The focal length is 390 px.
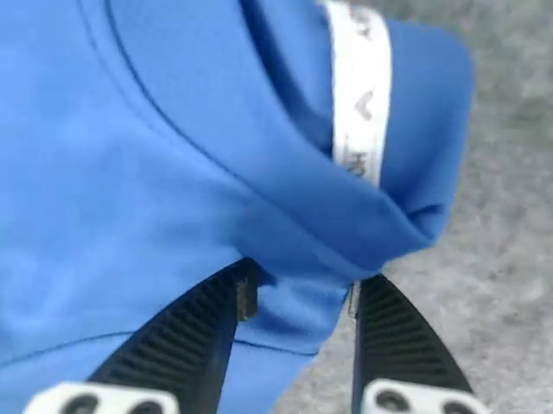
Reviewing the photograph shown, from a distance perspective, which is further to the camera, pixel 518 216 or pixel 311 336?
pixel 311 336

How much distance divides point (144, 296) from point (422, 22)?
118 mm

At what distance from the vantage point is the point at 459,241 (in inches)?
4.66

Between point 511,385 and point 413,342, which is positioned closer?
point 413,342

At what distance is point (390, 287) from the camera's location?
11.1 cm

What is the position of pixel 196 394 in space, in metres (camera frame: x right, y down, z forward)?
(-0.016, 0.040, 0.082)

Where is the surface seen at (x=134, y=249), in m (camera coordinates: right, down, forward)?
(-0.046, 0.015, 0.130)

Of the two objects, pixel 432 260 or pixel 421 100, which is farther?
pixel 432 260

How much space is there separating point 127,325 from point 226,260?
0.049m

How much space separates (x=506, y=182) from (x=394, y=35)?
0.052m

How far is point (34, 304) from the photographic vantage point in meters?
0.144

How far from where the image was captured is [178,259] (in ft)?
0.426

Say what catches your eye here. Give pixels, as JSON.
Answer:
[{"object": "white neck label", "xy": [359, 96]}]

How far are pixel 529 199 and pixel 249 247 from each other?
8.1cm

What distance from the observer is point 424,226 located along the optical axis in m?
0.108

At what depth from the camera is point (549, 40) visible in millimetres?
87

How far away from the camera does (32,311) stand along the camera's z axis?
0.478 ft

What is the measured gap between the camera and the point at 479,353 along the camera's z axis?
0.145 m
